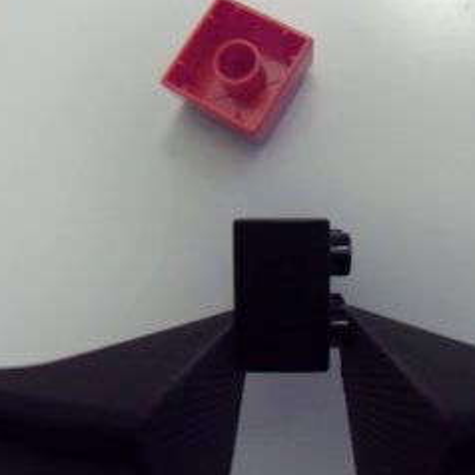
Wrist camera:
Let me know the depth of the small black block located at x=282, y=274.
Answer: About 9.5 cm.
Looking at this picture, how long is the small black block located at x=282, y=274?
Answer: About 3.3 cm.
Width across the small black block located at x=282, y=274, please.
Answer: About 2.0 cm.
